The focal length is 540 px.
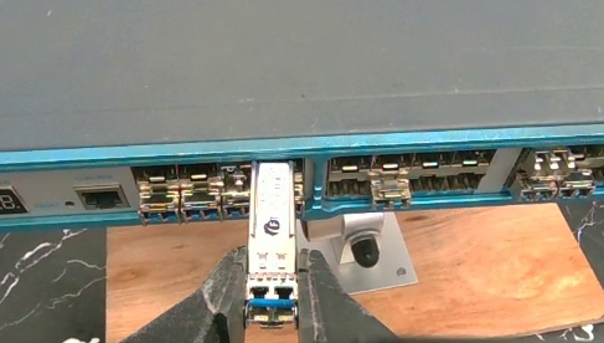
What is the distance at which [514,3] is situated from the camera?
21.9 cm

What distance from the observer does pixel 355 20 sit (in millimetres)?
210

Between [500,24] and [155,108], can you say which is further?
[500,24]

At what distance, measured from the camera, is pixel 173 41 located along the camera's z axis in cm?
20.1

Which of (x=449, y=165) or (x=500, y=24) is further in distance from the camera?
(x=500, y=24)

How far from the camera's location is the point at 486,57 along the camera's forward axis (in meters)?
0.198

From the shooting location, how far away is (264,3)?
216 mm

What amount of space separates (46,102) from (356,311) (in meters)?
0.137

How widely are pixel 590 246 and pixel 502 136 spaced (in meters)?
0.420

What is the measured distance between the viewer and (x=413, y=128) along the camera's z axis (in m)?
0.177

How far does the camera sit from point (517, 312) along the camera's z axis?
1.522 feet

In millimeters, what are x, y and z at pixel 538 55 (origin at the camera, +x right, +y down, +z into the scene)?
(87, -43, 200)

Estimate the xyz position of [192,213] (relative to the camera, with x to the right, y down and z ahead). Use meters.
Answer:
(-0.038, 0.014, 0.185)

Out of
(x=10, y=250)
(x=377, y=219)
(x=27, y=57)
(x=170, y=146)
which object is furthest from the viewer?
(x=10, y=250)

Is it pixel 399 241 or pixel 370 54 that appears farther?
pixel 399 241

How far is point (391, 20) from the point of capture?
210 mm

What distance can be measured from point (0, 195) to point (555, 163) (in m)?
0.189

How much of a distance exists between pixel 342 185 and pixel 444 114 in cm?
4.4

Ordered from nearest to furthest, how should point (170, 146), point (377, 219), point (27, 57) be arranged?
point (170, 146)
point (27, 57)
point (377, 219)

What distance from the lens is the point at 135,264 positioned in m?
0.472

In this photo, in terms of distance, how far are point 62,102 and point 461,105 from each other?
0.441 feet

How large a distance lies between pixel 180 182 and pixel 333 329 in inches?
4.39

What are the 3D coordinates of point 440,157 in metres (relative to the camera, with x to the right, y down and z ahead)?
(0.049, -0.005, 0.191)
